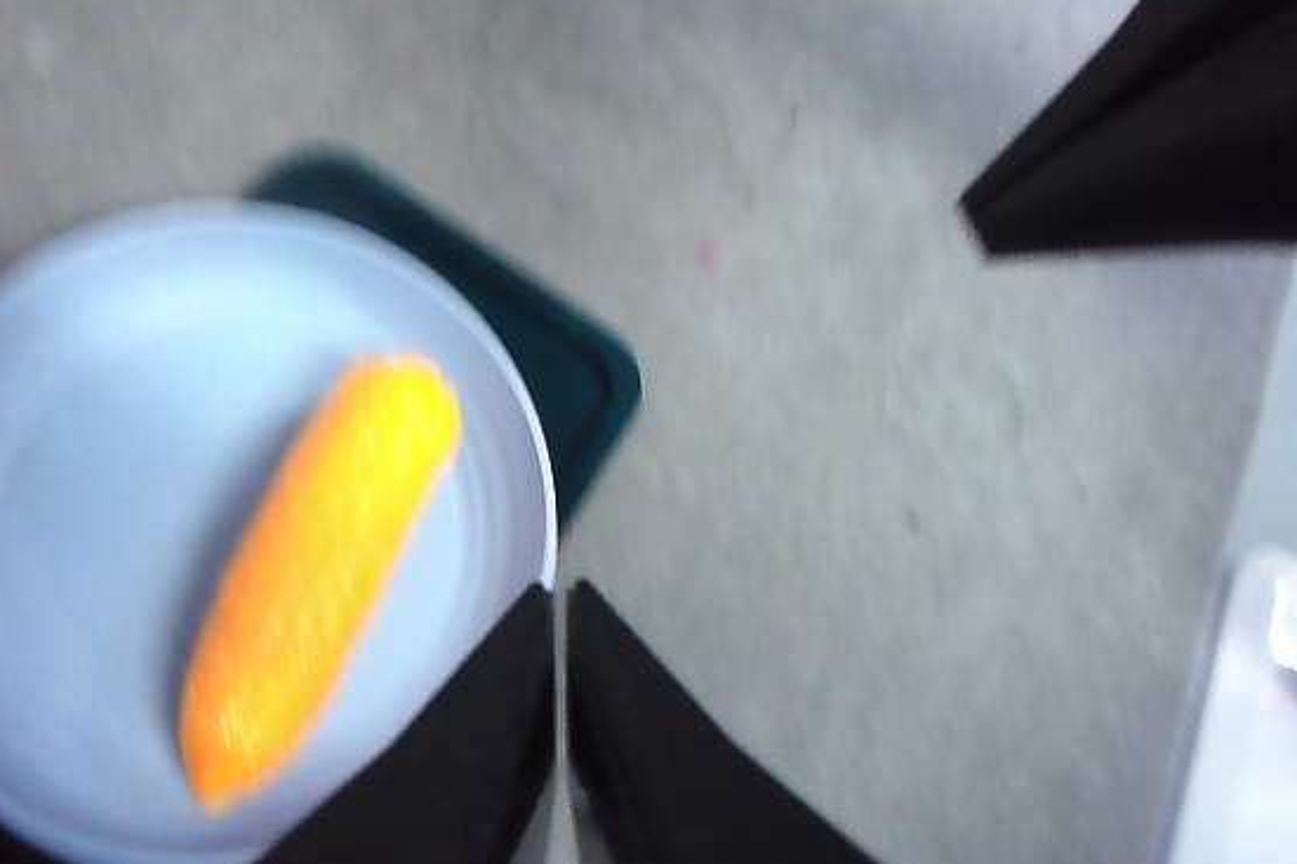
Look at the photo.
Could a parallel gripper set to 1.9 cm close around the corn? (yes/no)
No
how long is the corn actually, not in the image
15.4 cm
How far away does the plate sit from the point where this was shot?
34.5 cm
